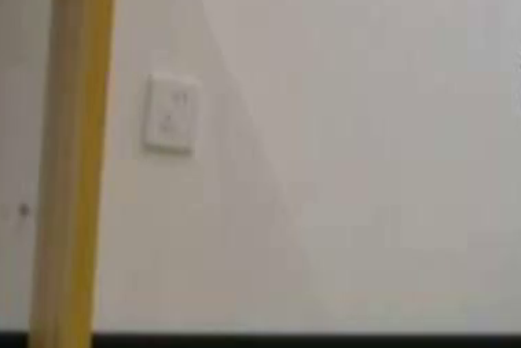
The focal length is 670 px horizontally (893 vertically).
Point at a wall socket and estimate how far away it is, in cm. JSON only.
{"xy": [172, 113], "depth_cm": 111.0}
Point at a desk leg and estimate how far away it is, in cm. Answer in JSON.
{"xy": [73, 138], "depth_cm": 62.0}
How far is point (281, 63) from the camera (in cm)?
115.2
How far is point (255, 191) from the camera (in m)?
1.158
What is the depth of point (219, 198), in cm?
114.2
